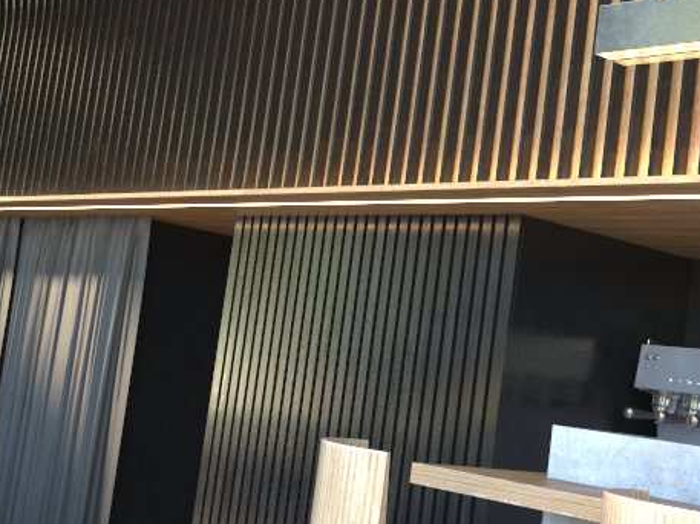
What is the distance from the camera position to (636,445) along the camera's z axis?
12.3 ft

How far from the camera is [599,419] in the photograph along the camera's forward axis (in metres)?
6.05

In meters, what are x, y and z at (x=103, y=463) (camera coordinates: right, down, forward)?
(-1.40, 1.14, 7.79)

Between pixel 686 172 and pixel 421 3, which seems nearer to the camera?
pixel 686 172

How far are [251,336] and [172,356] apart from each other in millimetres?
1354

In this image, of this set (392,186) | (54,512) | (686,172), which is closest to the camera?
(686,172)

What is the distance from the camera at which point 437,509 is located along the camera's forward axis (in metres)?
5.80

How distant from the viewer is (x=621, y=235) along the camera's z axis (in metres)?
5.96

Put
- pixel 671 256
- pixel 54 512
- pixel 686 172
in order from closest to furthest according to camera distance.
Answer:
pixel 686 172 < pixel 671 256 < pixel 54 512

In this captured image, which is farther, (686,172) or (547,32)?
(547,32)

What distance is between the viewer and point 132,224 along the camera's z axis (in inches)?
311

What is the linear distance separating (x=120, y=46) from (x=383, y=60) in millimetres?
2235

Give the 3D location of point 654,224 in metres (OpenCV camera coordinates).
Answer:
(1.23, -0.15, 5.49)

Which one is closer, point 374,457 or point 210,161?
point 374,457

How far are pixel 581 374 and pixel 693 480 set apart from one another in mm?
2386

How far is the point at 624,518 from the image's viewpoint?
2368 millimetres

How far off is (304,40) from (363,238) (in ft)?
3.20

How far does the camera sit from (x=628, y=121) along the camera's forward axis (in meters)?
4.76

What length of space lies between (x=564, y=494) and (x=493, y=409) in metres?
2.25

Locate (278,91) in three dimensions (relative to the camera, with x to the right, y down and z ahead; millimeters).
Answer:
(-337, -798, 6316)

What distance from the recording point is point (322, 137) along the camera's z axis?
597 cm

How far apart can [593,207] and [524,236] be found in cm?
52

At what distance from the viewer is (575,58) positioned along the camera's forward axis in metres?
4.92
